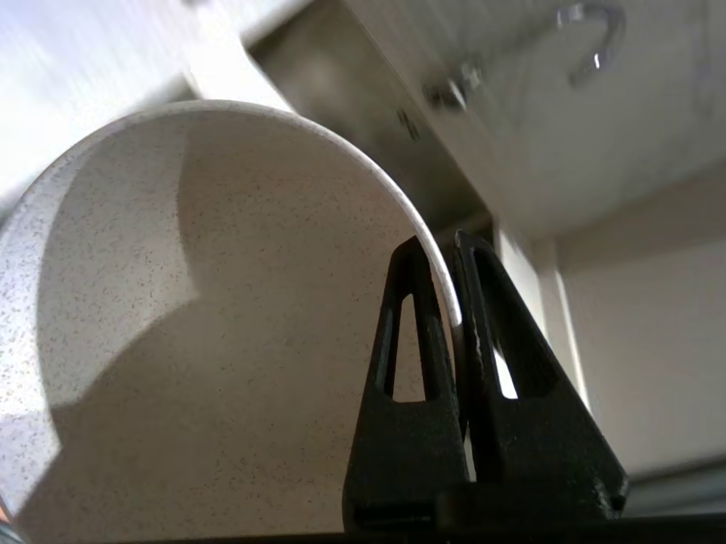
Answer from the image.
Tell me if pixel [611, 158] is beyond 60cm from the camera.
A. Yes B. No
A. Yes
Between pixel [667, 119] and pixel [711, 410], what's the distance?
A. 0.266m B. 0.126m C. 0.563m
C. 0.563m
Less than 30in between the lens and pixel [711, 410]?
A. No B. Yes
B. Yes
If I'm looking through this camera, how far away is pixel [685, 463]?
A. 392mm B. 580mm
B. 580mm
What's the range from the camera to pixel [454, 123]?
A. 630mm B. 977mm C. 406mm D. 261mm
B. 977mm
